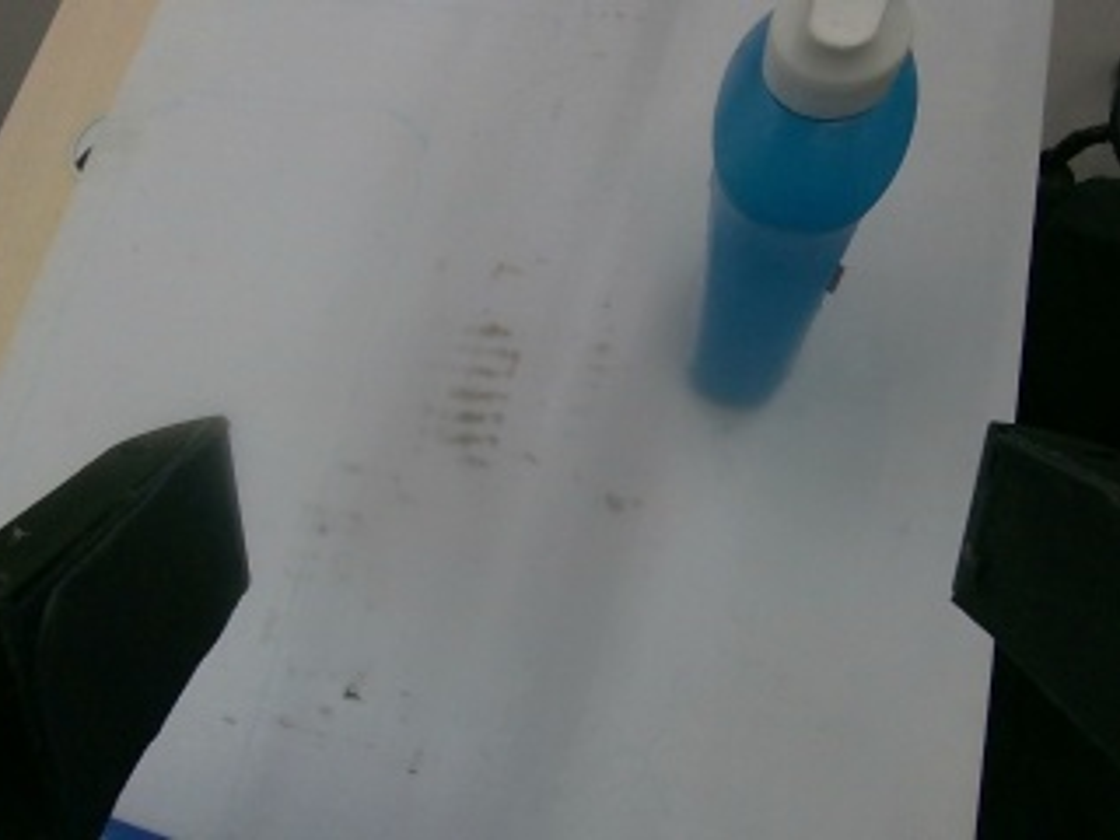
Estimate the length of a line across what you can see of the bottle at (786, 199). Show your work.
Physical size ≈ 4.1 cm
Endpoints: (712, 193), (869, 207)
Size in the image = √((869 − 712)² + (207 − 193)²) = 158 px
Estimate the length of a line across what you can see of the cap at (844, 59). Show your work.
Physical size ≈ 3.1 cm
Endpoints: (764, 59), (904, 59)
Size in the image = 904 − 764 = 140 px
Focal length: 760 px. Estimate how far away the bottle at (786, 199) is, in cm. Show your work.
Distance = focal length × physical size / size in the image = 760 × 4.1 / 158 = 19.7 cm
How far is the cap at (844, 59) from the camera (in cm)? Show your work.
Distance = focal length × physical size / size in the image = 760 × 3.1 / 140 = 16.8 cm
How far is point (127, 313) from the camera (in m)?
0.410
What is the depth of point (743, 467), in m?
0.341
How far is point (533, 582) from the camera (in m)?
0.340
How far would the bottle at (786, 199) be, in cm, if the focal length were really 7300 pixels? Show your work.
Distance = focal length × physical size / size in the image = 7300 × 4.1 / 158 = 189.4 cm
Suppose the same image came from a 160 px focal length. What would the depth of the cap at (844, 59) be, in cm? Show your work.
Distance = focal length × physical size / size in the image = 160 × 3.1 / 140 = 3.5 cm
